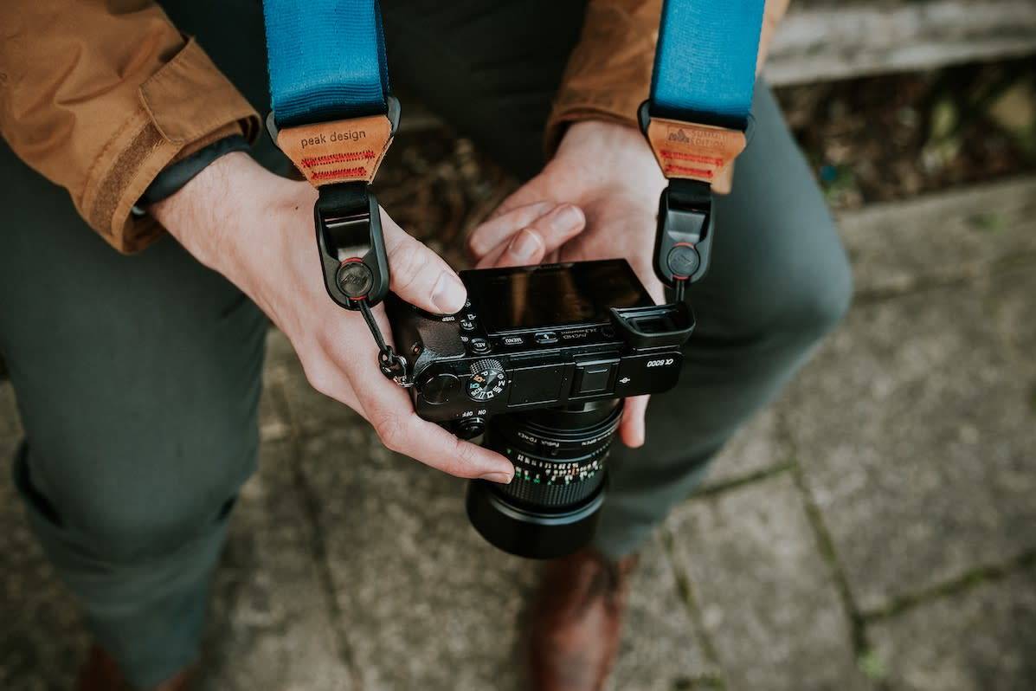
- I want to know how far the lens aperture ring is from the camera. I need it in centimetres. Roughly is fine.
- 55 centimetres
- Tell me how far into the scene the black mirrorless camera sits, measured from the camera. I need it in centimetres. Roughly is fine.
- 52 centimetres
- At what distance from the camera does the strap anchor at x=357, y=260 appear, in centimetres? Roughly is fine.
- 50 centimetres
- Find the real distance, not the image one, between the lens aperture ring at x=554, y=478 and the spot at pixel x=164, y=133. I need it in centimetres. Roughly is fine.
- 21 centimetres
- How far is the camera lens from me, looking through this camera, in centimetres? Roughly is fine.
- 55 centimetres
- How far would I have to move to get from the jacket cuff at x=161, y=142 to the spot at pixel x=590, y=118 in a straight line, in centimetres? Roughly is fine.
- 20 centimetres
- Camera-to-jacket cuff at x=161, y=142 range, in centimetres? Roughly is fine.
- 54 centimetres
